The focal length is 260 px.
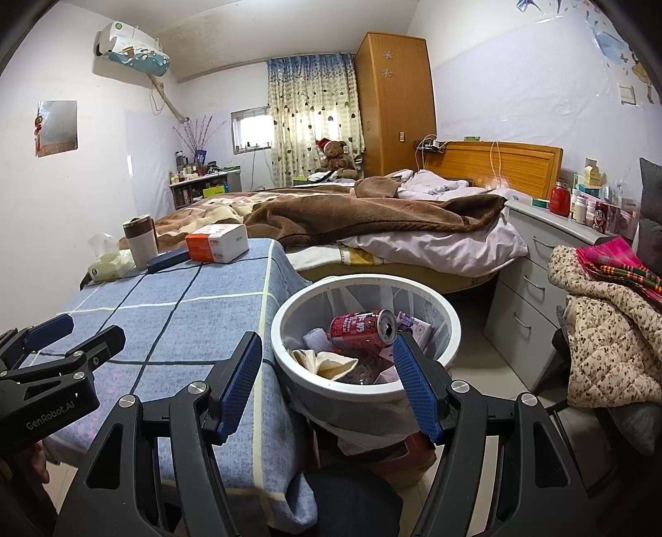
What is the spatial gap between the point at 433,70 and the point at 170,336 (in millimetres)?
2589

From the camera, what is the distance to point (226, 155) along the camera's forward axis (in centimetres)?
258.6

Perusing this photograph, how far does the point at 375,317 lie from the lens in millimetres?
316

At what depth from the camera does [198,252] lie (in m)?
0.548

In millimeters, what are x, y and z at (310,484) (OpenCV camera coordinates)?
(-14, 224, 202)

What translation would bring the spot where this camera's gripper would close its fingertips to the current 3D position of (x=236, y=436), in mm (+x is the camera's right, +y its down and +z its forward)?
(-77, 104, 50)

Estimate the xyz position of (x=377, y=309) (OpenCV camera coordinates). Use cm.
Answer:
(9.0, 5.9, 42.2)

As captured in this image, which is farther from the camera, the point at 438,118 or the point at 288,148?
the point at 288,148

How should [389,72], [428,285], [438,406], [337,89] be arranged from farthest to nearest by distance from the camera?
[337,89]
[389,72]
[428,285]
[438,406]

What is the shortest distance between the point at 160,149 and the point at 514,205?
2896mm

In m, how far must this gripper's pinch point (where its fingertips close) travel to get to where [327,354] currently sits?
0.177

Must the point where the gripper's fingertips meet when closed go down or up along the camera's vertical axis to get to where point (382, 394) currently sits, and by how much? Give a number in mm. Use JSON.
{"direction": "down", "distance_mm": 71}

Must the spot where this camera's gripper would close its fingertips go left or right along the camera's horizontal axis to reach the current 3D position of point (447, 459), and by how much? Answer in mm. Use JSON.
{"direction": "right", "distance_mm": 30}

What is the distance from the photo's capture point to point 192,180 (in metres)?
2.307

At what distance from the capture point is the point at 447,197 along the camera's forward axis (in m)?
1.149

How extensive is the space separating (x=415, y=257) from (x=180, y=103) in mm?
3221

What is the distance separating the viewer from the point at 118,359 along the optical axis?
0.843 ft

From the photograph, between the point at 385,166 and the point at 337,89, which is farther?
the point at 337,89

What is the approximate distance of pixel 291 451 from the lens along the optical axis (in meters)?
0.207

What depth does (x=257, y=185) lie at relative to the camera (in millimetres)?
2769

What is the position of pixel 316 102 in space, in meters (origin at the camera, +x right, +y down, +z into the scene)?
(-0.084, -1.907, 2.367)

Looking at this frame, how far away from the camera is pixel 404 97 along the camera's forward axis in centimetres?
175.1

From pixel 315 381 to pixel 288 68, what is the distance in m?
3.095

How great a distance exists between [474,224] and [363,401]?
0.785 m

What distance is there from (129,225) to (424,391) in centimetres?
70.2

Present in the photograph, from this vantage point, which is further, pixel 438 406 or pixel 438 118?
pixel 438 118

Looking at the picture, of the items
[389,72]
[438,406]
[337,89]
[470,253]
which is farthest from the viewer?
[337,89]
